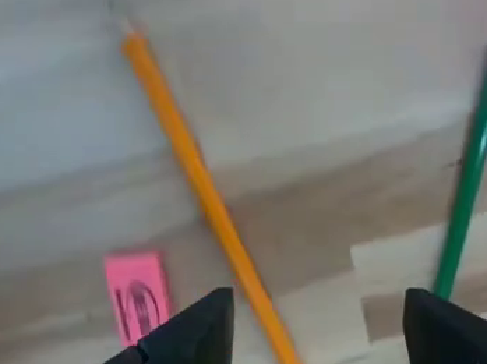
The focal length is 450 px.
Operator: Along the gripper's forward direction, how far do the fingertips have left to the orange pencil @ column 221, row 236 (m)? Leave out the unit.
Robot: 0.073
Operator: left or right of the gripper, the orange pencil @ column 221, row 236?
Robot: left
